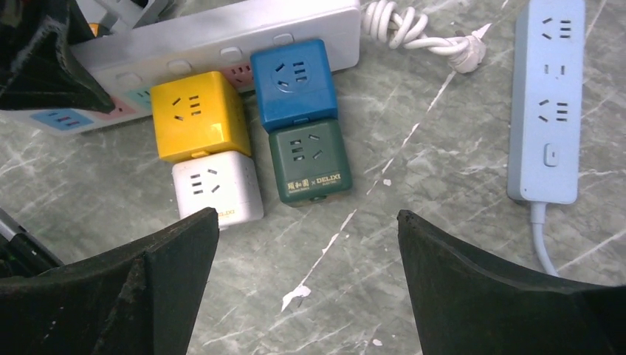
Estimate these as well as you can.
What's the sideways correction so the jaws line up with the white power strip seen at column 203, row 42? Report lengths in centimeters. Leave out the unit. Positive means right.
-7.9
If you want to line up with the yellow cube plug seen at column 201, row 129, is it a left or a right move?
left
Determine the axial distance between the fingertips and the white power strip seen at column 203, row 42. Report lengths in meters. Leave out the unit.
0.141
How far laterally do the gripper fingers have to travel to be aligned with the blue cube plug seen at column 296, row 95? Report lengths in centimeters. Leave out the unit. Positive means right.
-1.2
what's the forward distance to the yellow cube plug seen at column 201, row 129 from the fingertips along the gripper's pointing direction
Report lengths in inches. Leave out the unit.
4.0
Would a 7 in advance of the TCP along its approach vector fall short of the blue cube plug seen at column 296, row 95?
nope
